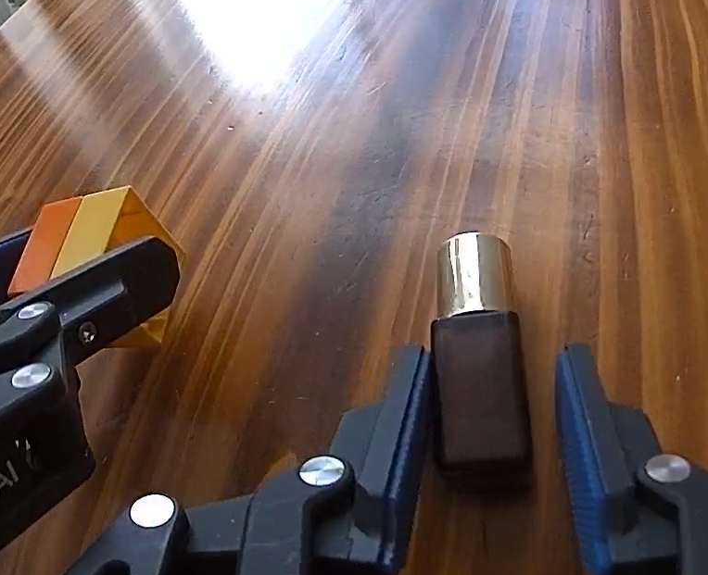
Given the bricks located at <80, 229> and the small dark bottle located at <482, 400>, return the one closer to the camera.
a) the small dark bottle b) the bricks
a) the small dark bottle
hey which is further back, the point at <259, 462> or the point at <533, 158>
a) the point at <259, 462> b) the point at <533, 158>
b) the point at <533, 158>
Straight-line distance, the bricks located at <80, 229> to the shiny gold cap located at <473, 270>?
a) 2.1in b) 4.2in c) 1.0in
b) 4.2in
